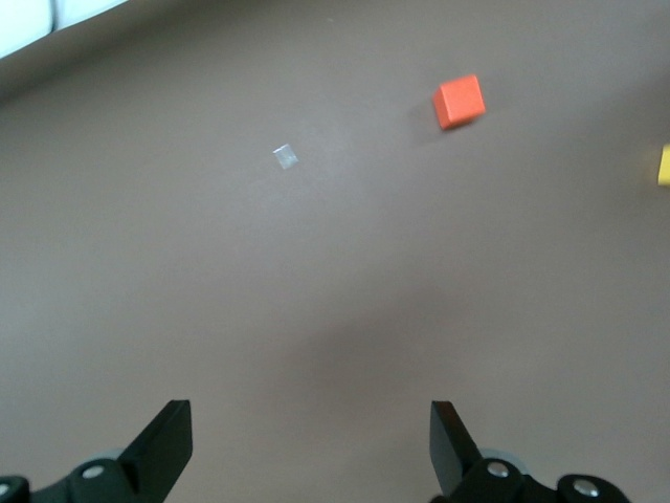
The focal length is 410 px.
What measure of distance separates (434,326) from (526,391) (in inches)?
7.01

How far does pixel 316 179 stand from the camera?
0.579m

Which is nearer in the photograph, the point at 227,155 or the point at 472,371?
the point at 227,155

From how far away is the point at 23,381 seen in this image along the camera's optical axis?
60.2 centimetres

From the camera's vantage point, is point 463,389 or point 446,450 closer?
point 446,450

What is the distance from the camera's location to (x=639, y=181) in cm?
58.7

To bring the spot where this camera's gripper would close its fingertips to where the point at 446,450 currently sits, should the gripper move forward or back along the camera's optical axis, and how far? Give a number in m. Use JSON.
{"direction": "back", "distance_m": 0.038}

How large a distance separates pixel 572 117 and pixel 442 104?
20.0 centimetres

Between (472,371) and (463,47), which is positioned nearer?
(463,47)

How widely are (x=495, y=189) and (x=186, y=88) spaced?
45.9cm

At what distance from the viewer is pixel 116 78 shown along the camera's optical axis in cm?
55.7

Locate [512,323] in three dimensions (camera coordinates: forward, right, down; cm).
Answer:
(60.8, 26.2, 10.1)

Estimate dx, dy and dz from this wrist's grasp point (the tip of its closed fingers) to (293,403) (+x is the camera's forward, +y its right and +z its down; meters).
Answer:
(0.450, -0.058, 0.162)

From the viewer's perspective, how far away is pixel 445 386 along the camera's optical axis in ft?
2.023

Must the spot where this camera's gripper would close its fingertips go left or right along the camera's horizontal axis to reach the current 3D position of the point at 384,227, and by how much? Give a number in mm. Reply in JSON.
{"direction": "right", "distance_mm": 77}

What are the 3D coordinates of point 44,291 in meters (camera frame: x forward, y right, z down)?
(0.588, -0.430, 0.052)

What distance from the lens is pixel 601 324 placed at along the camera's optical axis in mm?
611

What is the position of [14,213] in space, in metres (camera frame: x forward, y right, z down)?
(0.574, -0.463, -0.061)

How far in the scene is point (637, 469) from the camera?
2.093 ft

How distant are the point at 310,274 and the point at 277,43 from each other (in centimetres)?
32.4

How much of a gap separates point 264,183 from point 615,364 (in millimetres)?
596

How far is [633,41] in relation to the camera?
0.565m

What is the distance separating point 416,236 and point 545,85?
0.280 m

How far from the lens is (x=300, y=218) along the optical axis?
1.916 ft

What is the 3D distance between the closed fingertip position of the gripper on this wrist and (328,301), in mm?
434
